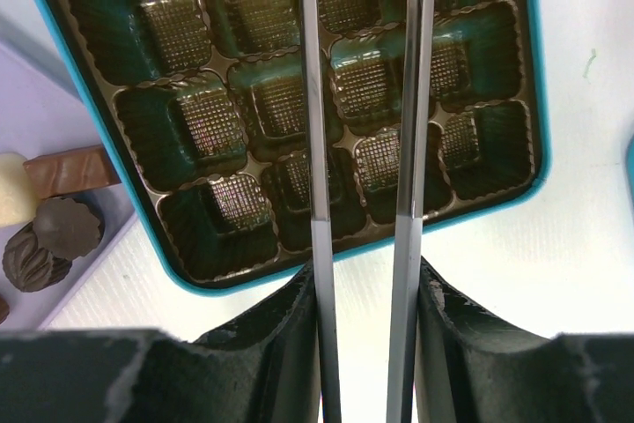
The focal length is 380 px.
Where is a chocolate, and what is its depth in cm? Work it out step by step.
Pixel: (75, 171)
Opposite edges: (67, 151), (75, 192)
Size in pixels = sqrt((75 - 67)**2 + (192 - 151)**2) = 42 px
Physical size ~ 1.9 cm
Depth = focal length * physical size / size in pixels = 380 * 1.9 / 42 = 17.2 cm
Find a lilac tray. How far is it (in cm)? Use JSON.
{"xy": [44, 125], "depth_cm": 18.0}
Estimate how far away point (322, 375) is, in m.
0.110
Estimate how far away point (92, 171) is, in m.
0.177
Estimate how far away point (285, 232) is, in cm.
17.8
